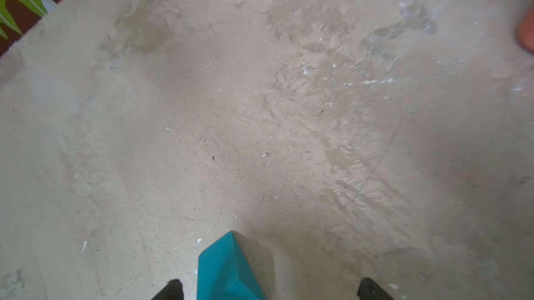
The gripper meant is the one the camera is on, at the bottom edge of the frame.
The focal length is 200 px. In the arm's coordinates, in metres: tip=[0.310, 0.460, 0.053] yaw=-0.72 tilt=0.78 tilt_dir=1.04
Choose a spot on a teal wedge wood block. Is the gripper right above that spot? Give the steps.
Teal wedge wood block: at (231, 286)
Where the gripper would land: (278, 277)
Error right in the image ≈ -0.022 m
Error up in the image ≈ -0.001 m
Image right, in the arm's axes = (cos(yaw), sin(yaw)) = (cos(-0.72), sin(-0.72)) = (0.752, -0.659)
Image up, in the arm's axes = (-sin(yaw), cos(yaw)) = (0.659, 0.752)
Move = error right * image right + error up * image up = -0.022 * (0.752, -0.659) + (-0.001) * (0.659, 0.752) = (-0.017, 0.014) m
New position = tip + move = (0.310, 0.460) + (-0.017, 0.014) = (0.293, 0.474) m
Distance to move = sqrt((-0.017)^2 + 0.014^2) = 0.022 m
Lined up (within 0.02 m)? 0.022 >= 0.02, so no
